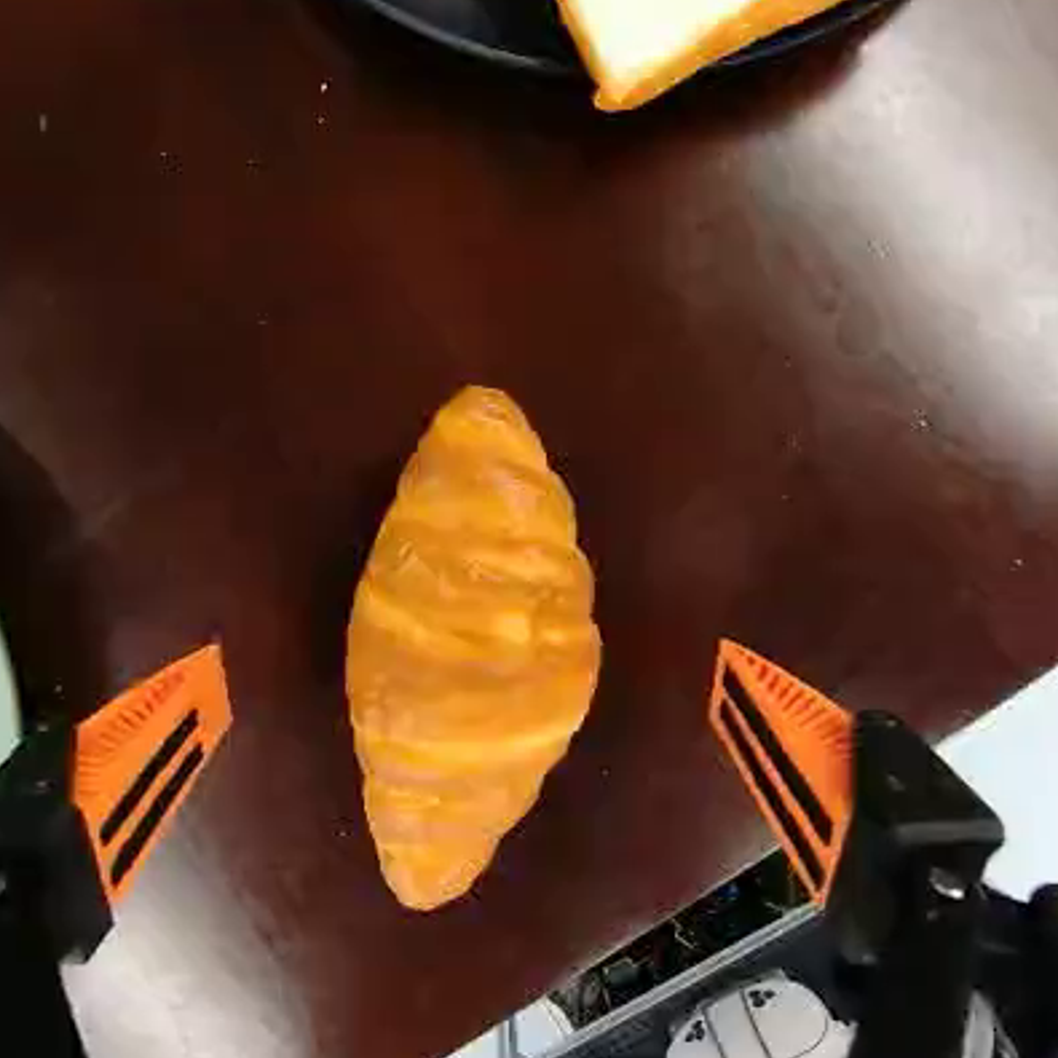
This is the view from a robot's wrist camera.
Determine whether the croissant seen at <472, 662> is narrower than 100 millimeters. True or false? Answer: True
